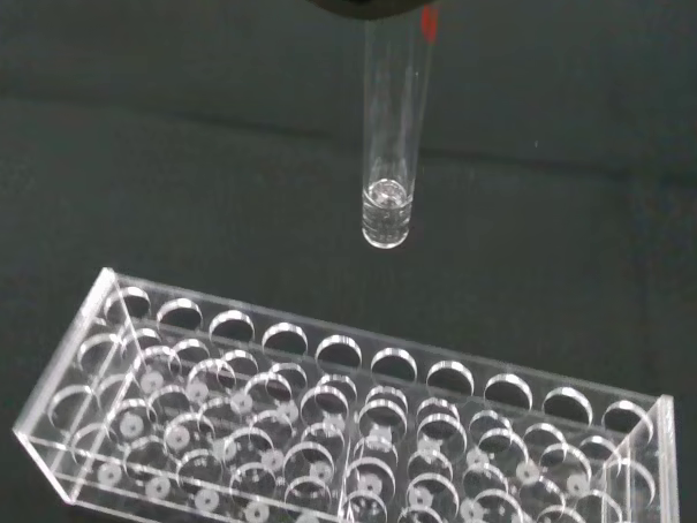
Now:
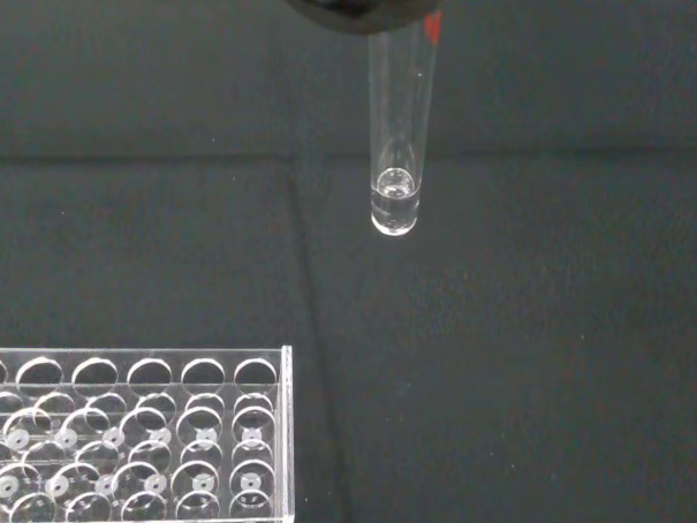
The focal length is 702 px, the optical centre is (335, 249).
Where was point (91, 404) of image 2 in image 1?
[445, 412]
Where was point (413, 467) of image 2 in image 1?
out of view
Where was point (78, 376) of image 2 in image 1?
[433, 377]
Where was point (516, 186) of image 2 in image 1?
out of view
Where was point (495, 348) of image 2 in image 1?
out of view
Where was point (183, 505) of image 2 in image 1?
out of view
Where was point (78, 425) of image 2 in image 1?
[432, 431]
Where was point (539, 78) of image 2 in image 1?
out of view
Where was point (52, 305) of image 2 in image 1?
[405, 296]
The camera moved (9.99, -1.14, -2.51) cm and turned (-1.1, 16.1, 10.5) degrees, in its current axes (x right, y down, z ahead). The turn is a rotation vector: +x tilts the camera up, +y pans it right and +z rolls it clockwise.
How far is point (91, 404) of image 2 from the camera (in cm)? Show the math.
Same point in image 1: (445, 412)
Lens distortion: small
Without the rotation = (445, 412) rotated by (1.1, -16.1, -10.5) degrees = (274, 392)
Parallax in x = 274 − 91 = 183 px
Pixels from centre = 274 − 335 = -61 px
Depth = (focal length × move right − pixels from centre × move ahead) ÷ parallax = (702 × 9.99 − (-61) × (-2.51)) ÷ 183 = (7012.98 − 153.11) ÷ 183 = 6859.87 ÷ 183 = 37.5 cm
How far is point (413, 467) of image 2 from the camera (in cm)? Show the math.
Same point in image 1: out of view, so can't triangulate
Depth by eye ≈ 38.6 cm
